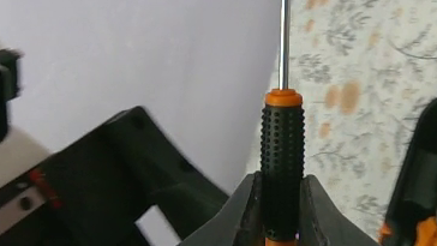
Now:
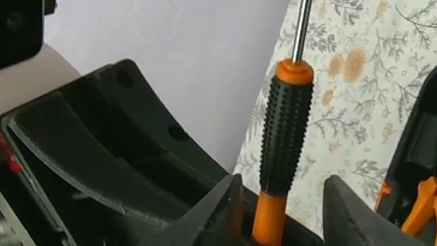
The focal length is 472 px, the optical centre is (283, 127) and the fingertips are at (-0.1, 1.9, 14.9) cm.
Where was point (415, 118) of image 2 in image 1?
[412, 155]
